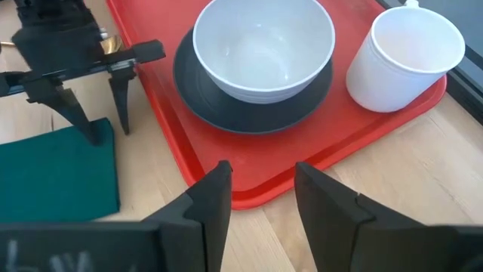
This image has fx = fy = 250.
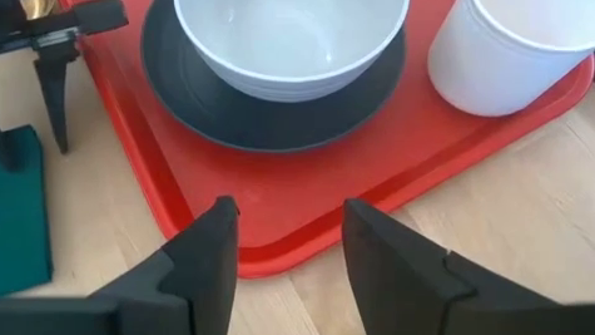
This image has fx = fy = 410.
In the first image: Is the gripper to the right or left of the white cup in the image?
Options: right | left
left
